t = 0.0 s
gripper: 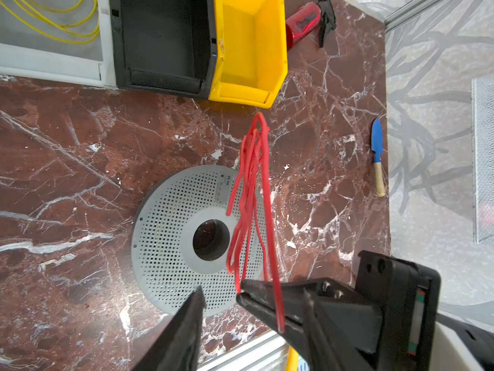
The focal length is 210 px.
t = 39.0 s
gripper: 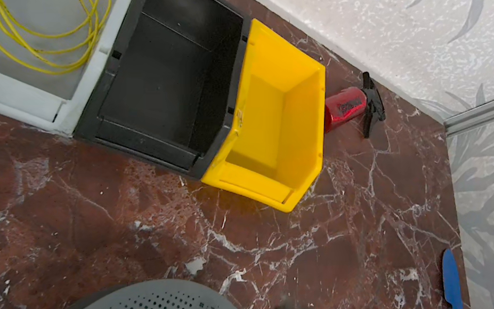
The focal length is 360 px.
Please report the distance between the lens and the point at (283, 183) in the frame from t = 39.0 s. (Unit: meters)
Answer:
0.453 m
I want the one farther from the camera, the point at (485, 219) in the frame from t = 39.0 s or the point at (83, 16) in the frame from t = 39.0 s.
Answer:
the point at (485, 219) in the frame from t = 39.0 s
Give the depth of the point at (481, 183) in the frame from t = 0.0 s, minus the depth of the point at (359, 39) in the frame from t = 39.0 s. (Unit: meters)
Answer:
-0.203 m
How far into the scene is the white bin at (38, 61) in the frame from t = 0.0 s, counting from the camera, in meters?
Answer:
0.229 m
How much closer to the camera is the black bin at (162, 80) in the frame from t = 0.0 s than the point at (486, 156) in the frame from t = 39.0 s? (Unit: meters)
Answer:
0.467 m
